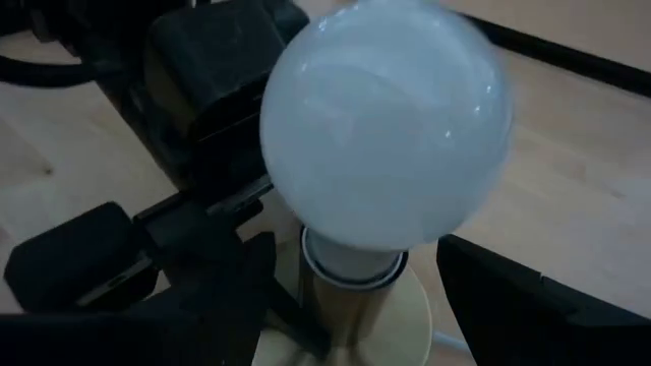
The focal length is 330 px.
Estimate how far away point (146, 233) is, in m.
0.128
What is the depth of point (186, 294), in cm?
6.4
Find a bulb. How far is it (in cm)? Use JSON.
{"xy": [381, 132], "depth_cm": 6.9}
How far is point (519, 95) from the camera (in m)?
0.347
